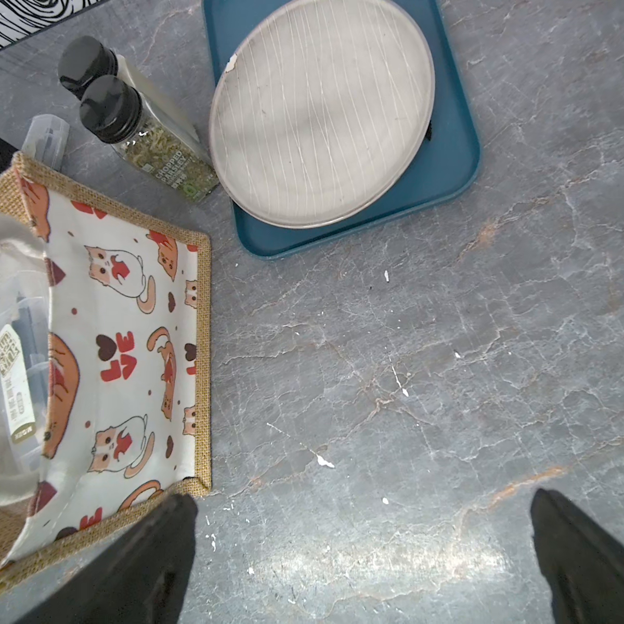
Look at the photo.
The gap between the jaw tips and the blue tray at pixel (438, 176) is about 253 mm.
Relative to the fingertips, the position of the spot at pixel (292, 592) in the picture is lower.
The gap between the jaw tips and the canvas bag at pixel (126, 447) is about 204 mm.
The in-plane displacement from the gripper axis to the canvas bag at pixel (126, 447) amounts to 154 mm left and 86 mm down.
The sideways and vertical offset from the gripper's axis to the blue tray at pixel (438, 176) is 59 mm right and 52 mm up.
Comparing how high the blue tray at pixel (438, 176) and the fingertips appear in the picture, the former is higher.
